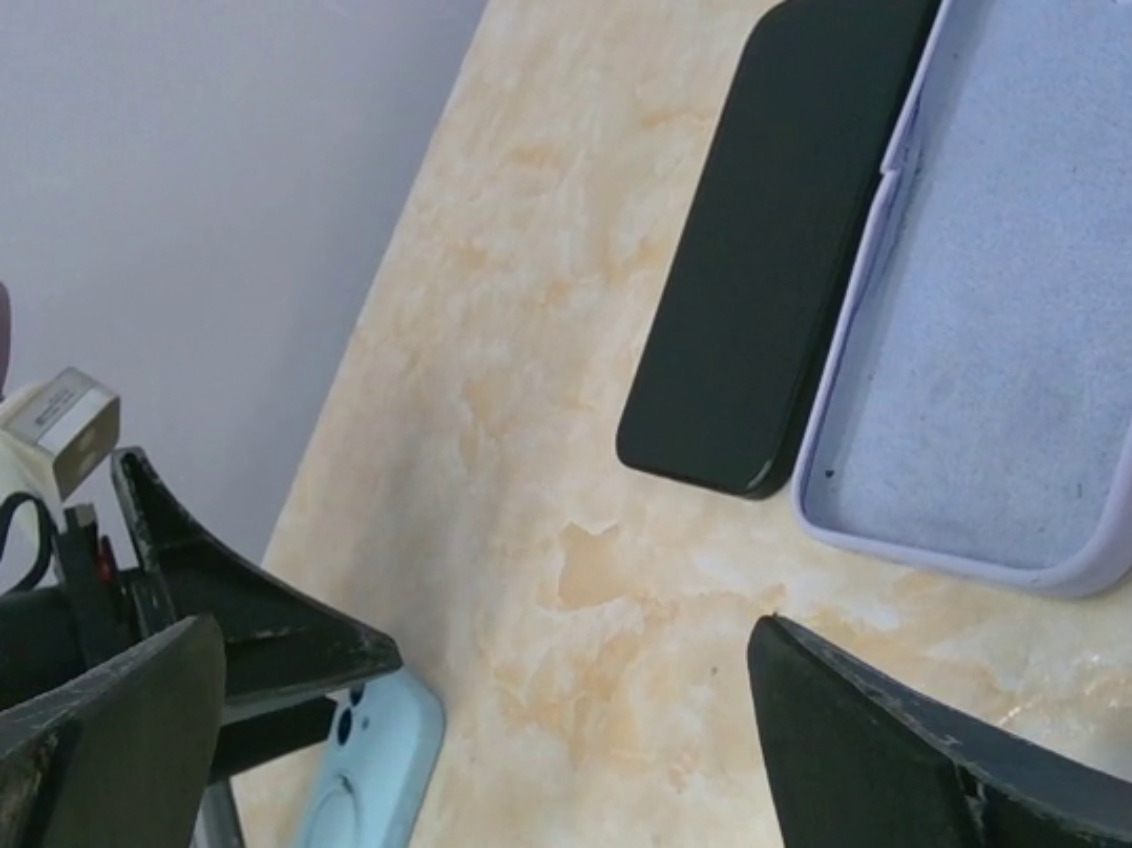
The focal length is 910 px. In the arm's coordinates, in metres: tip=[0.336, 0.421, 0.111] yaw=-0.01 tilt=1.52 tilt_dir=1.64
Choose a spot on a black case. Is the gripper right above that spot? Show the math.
Black case: pixel (725, 383)
Where the gripper would land: (848, 749)
Gap right in the picture ≈ -0.005 m
Gap up in the picture ≈ 0.102 m
Picture right, in the arm's axes = (cos(yaw), sin(yaw)) = (cos(-0.01), sin(-0.01)) = (1.000, -0.010)
Picture up, in the arm's axes = (-sin(yaw), cos(yaw)) = (0.010, 1.000)
Move = gap right × picture right + gap up × picture up = -0.005 × (1.000, -0.010) + 0.102 × (0.010, 1.000) = (-0.004, 0.102) m
New position = tip + move = (0.336, 0.421) + (-0.004, 0.102) = (0.332, 0.523) m
Distance to move = √((-0.004)² + 0.102²) = 0.102 m
Lined up (within 0.02 m)? 0.102 ≥ 0.02, so no
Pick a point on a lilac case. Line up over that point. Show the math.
Lilac case: pixel (1084, 126)
Where the gripper would land: (848, 749)
Gap right in the picture ≈ 0.093 m
Gap up in the picture ≈ 0.100 m
Picture right, in the arm's axes = (cos(yaw), sin(yaw)) = (cos(-0.01), sin(-0.01)) = (1.000, -0.010)
Picture up, in the arm's axes = (-sin(yaw), cos(yaw)) = (0.010, 1.000)
Move = gap right × picture right + gap up × picture up = 0.093 × (1.000, -0.010) + 0.100 × (0.010, 1.000) = (0.094, 0.099) m
New position = tip + move = (0.336, 0.421) + (0.094, 0.099) = (0.430, 0.520) m
Distance to move = √(0.094² + 0.099²) = 0.137 m
Lined up already (within 0.02 m)? 0.137 ≥ 0.02, so no
